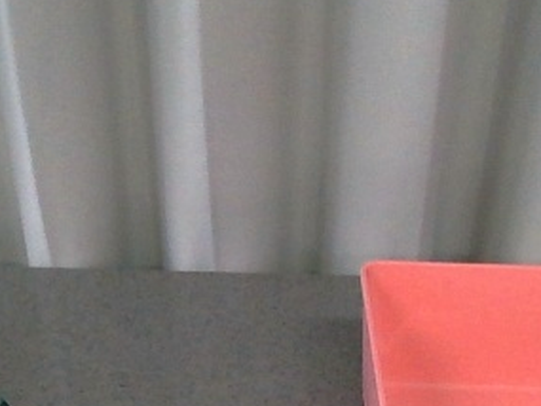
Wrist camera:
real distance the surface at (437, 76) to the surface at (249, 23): 15.8 centimeters.
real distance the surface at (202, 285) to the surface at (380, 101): 23.0 centimeters.
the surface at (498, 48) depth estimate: 67.1 centimeters.
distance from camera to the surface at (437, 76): 62.3 centimeters.
